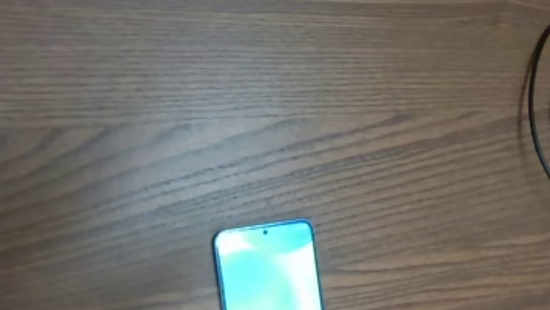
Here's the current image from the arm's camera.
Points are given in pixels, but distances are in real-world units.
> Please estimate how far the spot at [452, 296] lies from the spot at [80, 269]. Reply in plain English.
Somewhere around 11.7 inches.
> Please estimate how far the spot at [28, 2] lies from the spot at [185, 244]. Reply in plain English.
Somewhere around 7.5 inches.
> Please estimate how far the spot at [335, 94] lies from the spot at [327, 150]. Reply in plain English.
Somewhere around 1.8 inches.
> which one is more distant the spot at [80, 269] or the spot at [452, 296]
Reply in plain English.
That would be the spot at [452, 296].
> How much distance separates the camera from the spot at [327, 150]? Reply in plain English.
That's 15.7 inches.
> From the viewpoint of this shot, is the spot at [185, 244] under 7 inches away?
no
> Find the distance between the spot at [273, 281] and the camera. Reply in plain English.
Roughly 14.4 inches from the viewpoint.
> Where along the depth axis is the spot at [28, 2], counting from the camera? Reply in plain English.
Depth: 13.8 inches.
